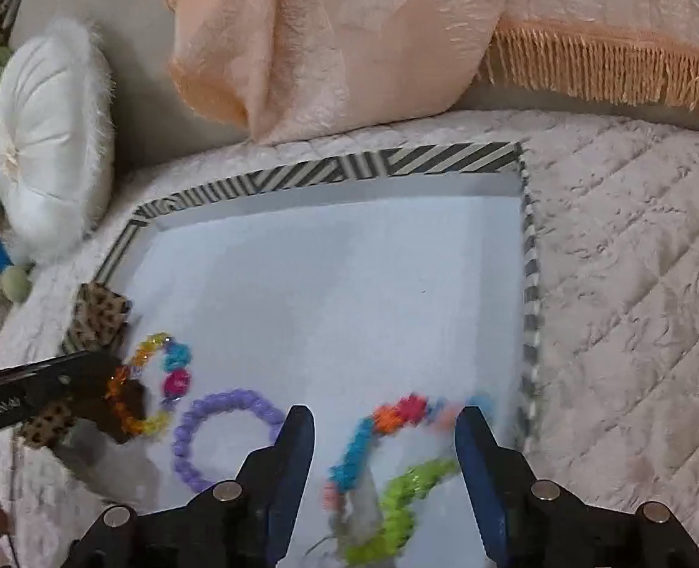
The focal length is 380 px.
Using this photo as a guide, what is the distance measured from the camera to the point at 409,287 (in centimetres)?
19.4

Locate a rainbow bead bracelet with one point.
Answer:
[161,376]

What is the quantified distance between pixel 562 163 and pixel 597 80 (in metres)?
0.072

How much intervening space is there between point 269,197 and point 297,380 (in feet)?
0.466

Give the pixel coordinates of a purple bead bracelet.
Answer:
(226, 438)

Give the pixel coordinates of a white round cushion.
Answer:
[51,139]

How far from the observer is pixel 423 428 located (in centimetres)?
14.9

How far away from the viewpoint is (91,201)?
0.411 metres

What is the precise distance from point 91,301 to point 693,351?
0.365 m

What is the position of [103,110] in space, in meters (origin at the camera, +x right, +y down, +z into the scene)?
(-0.309, -0.223, 0.374)

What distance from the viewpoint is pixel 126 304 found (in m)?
0.261

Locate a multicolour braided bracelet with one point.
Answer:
(393, 469)

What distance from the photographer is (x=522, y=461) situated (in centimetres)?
8.1

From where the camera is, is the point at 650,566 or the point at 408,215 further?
the point at 408,215

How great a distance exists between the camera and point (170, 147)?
20.06 inches

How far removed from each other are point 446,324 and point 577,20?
0.213m

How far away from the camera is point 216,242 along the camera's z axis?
288mm

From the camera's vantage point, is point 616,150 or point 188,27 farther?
point 188,27

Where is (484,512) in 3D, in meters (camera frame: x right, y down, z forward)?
(0.032, 0.054, 0.076)

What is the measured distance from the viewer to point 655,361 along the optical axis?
0.125m

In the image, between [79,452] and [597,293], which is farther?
[79,452]
